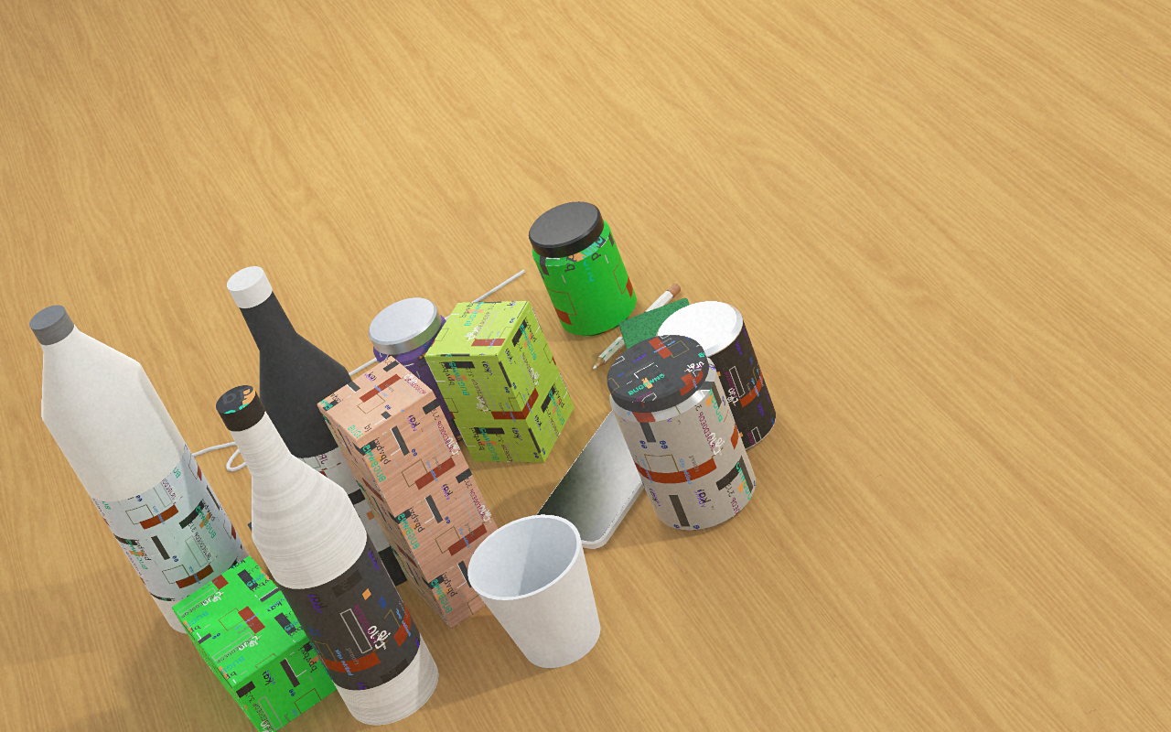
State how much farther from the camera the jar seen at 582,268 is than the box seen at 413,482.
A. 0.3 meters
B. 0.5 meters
A. 0.3 meters
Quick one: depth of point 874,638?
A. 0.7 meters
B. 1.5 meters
B. 1.5 meters
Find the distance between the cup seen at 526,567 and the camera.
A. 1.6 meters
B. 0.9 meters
A. 1.6 meters
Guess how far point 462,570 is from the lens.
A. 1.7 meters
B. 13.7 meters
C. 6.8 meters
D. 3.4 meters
A. 1.7 meters
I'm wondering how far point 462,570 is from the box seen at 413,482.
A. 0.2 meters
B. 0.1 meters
B. 0.1 meters
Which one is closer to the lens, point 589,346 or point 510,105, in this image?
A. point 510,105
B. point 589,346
B. point 589,346
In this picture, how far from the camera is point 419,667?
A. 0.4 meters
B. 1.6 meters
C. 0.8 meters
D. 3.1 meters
B. 1.6 meters
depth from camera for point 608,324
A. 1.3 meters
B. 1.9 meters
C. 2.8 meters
B. 1.9 meters
